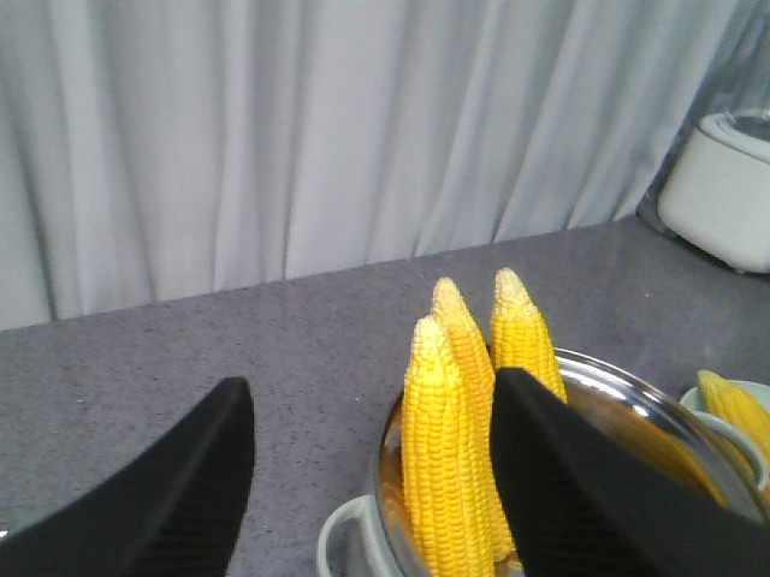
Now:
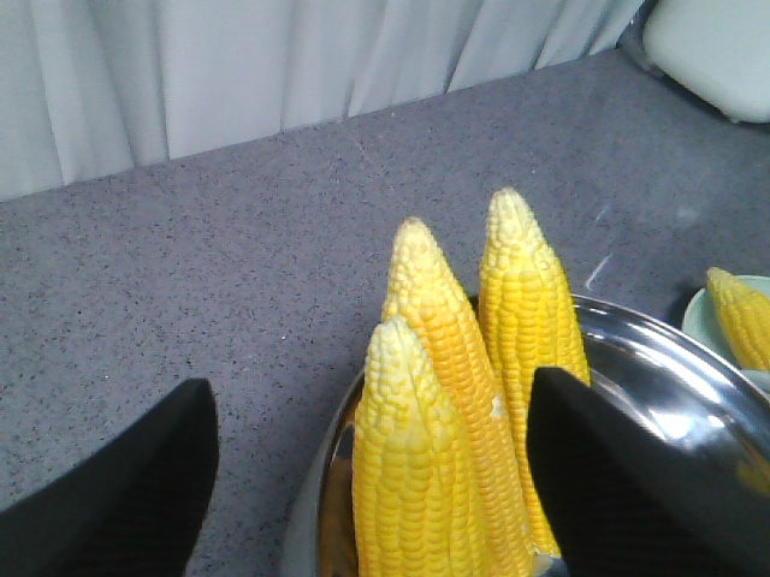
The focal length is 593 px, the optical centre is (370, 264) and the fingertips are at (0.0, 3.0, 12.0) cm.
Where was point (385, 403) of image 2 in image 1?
[422, 360]
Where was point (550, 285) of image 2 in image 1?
[533, 325]
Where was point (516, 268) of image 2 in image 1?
[511, 315]
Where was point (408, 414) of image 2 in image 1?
[434, 366]
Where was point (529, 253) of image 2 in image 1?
[520, 305]
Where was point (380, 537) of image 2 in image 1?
[416, 446]
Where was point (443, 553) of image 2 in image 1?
[453, 458]
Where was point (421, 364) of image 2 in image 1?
[443, 340]
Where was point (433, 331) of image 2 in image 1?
[454, 340]
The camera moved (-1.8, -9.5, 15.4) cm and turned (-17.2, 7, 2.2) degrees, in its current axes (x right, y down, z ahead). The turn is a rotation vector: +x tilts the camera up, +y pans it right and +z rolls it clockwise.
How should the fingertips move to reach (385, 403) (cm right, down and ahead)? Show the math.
Match in image 1: (422, 360)
Lens distortion: small
With the camera's turn undone = (422, 360) rotated by (17.2, -7, -2.2) degrees = (349, 180)
Disparity in y = 180 − 403 = -223 px
Pixels from centre = 180 − 264 = -84 px
Depth = (focal length × move down − pixels from centre × move ahead) / disparity = (593 × (-9.5) − (-84) × 15.4) / (-223) = (-5633.5 − (-1293.6)) / (-223) = -4339.9 / (-223) = 19.5 cm
Right of the camera = (x − centre x) × depth / focal length = (385 − 370) × 19.5 / 593 = 0.5 cm
Down from the camera = (y − centre y) × depth / focal length = (403 − 264) × 19.5 / 593 = 4.6 cm
From the fingertips = (right, down, depth) − fingertips = (0.5, 4.6, 19.5) − (0.0, 3.0, 12.0) = (0.5, 1.6, 7.5) cm
Would the fingertips close on that exact spot? no
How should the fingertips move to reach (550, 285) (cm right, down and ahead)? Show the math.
Match in image 1: (533, 325)
Lens distortion: small
With the camera's turn undone = (533, 325) rotated by (17.2, -7, -2.2) degrees = (457, 141)
Disparity in y = 141 − 285 = -144 px
Pixels from centre = 141 − 264 = -123 px
Depth = (focal length × move down − pixels from centre × move ahead) / disparity = (593 × (-9.5) − (-123) × 15.4) / (-144) = (-5633.5 − (-1894.2)) / (-144) = -3739.3 / (-144) = 26.0 cm
Right of the camera = (x − centre x) × depth / focal length = (550 − 370) × 26.0 / 593 = 7.9 cm
Down from the camera = (y − centre y) × depth / focal length = (285 − 264) × 26.0 / 593 = 0.9 cm
From the fingertips = (right, down, depth) − fingertips = (7.9, 0.9, 26.0) − (0.0, 3.0, 12.0) = (7.9, -2.1, 14.0) cm
Would the fingertips close on that exact spot? no
